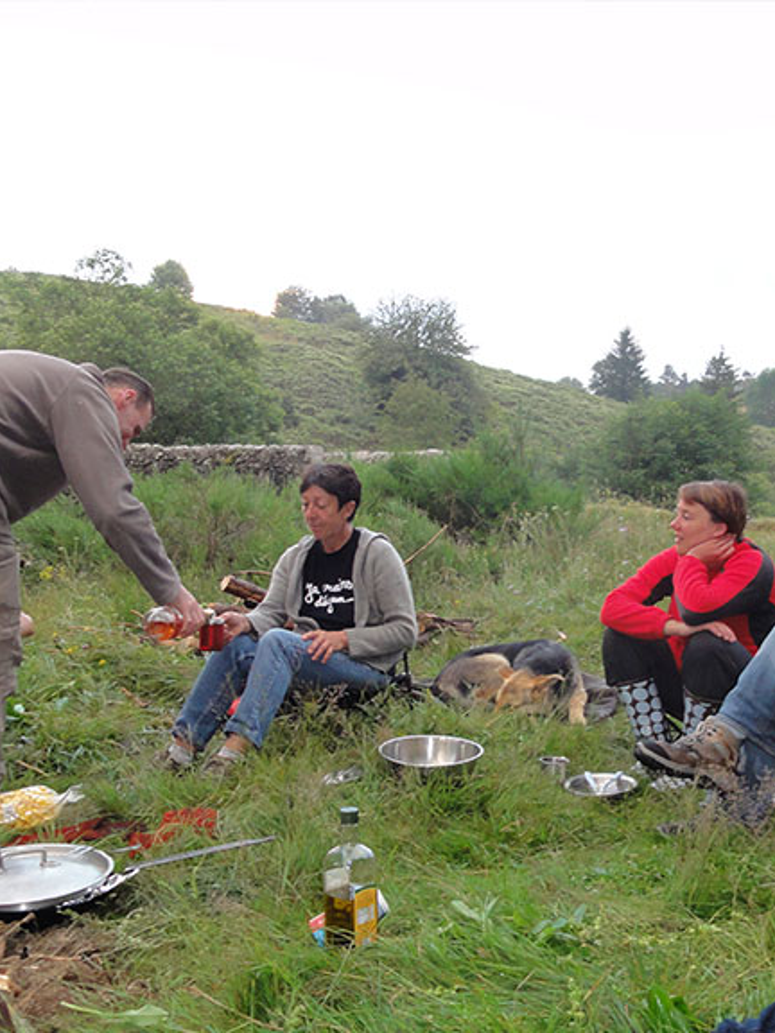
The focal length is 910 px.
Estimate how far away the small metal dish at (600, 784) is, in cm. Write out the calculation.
Endpoints: (562, 784), (639, 784)
Actual size ≈ 32.2 cm
Size in pixels = 639 − 562 = 77 px
Distance from the camera = focal length × actual size ÷ size in pixels = 910 × 32.2 ÷ 77 = 380.5 cm
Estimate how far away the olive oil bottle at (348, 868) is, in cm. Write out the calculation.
Endpoints: (348, 805), (352, 946)
Actual size ≈ 36.3 cm
Size in pixels = √((352 − 348)² + (946 − 805)²) = 141 px
Distance from the camera = focal length × actual size ÷ size in pixels = 910 × 36.3 ÷ 141 = 234.3 cm
